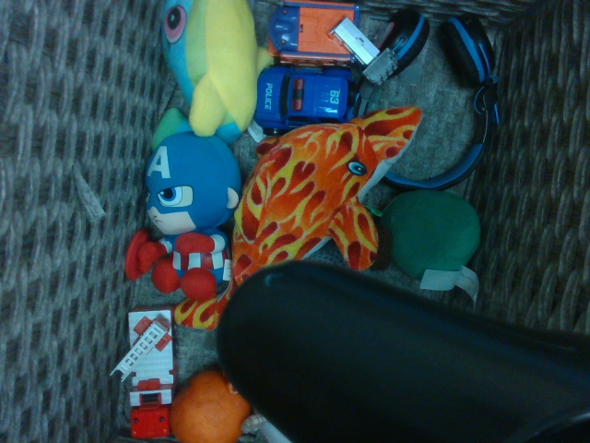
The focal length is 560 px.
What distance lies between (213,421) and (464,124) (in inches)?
11.51

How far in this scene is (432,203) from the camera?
0.401 meters

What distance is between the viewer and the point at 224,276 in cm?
40.0

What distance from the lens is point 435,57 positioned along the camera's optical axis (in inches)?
16.30

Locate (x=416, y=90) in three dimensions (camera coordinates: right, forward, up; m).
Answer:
(0.089, 0.417, 0.093)

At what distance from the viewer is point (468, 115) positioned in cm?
41.9

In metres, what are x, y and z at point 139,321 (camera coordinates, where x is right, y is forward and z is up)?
(-0.123, 0.441, -0.083)

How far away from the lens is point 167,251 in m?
0.416

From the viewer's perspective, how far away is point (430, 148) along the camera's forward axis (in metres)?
0.422

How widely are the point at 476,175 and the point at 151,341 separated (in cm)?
28.4

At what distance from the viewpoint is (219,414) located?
0.426m

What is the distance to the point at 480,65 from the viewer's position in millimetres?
397
